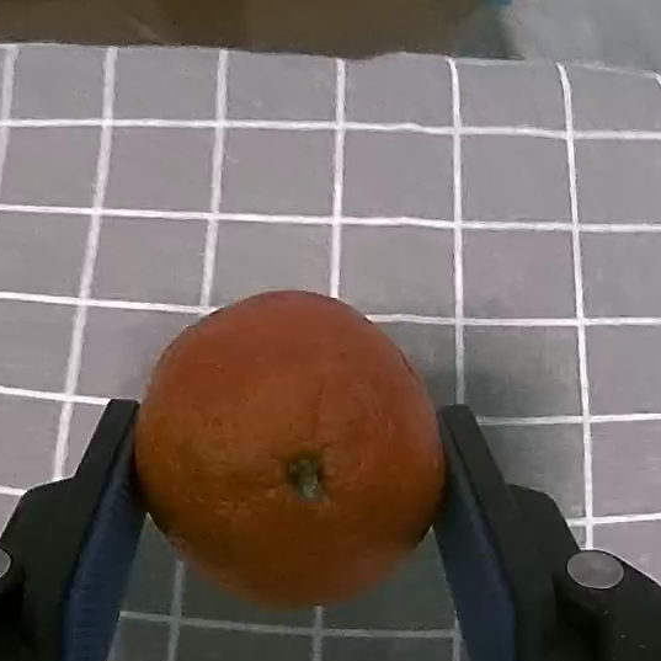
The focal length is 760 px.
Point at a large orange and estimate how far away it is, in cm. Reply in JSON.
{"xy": [287, 447], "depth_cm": 8.6}
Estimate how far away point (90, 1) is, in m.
0.434
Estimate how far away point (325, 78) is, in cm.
25.6
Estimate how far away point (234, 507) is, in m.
0.085
